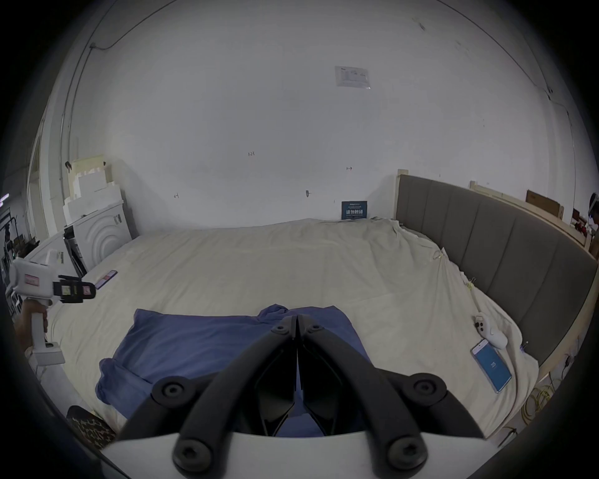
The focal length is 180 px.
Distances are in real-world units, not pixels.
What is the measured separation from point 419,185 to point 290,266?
750mm

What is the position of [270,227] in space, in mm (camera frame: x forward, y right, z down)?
(1070, -181, -77)

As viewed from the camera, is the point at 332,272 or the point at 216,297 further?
the point at 332,272

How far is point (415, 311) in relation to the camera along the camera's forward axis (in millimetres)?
381

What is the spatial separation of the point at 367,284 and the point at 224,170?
106.5cm

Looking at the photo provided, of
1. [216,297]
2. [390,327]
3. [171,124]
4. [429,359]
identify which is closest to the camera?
[429,359]

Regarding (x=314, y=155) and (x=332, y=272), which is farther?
(x=314, y=155)

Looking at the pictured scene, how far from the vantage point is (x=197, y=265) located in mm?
671

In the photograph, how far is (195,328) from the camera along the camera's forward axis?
37.7cm

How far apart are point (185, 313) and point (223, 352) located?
19.2 cm

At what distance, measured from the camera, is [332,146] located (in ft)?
3.231

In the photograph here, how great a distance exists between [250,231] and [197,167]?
1.990ft

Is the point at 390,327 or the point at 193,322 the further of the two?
the point at 193,322

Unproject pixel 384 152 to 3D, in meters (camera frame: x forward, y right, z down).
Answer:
(0.980, 0.552, -0.574)

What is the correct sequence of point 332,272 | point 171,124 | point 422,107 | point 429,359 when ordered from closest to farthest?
point 429,359 → point 332,272 → point 422,107 → point 171,124

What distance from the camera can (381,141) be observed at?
37.47 inches

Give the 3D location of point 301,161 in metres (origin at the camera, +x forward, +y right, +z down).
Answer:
(1.026, 0.010, -0.486)

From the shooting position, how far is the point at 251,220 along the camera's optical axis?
1.183m

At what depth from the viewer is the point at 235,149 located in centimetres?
99.0

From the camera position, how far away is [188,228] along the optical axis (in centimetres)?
120.9

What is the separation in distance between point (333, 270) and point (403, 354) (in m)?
0.356

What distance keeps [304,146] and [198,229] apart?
964 millimetres

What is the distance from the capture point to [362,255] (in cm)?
65.8
